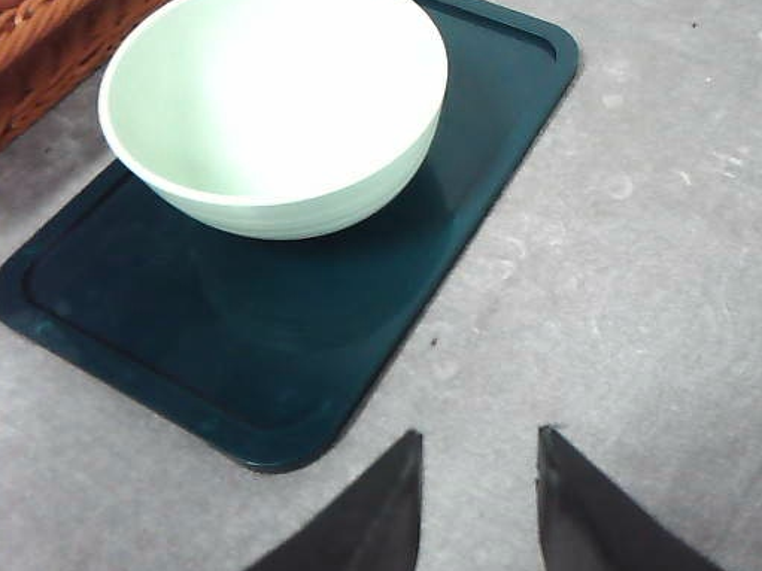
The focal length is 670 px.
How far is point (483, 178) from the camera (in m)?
0.31
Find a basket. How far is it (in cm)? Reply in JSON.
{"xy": [49, 40], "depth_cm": 30.8}
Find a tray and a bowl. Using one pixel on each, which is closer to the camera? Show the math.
Tray: pixel (251, 342), depth ~ 27.0 cm
Bowl: pixel (272, 100), depth ~ 31.4 cm
Depths: 27.0 < 31.4
Closer to the camera: tray
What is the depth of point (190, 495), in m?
0.24
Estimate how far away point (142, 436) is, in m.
0.25
